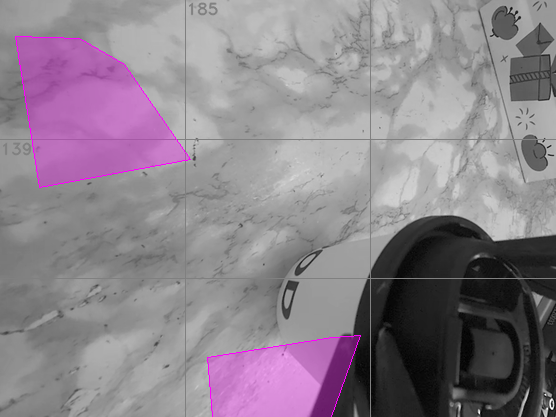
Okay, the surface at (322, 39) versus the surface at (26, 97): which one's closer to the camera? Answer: the surface at (26, 97)
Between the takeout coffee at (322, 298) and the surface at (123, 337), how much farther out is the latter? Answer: 2.9 cm
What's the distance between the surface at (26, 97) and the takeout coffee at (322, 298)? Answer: 15.3 cm
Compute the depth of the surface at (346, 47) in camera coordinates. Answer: 23.2 cm
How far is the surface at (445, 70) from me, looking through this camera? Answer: 27.5 cm
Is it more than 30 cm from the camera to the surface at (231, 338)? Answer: no
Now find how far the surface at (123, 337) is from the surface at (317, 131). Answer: 14.7 cm
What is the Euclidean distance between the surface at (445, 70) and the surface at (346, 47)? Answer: 12.2 cm
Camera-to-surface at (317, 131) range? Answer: 21.8 cm
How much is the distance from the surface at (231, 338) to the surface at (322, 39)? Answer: 19.4 cm
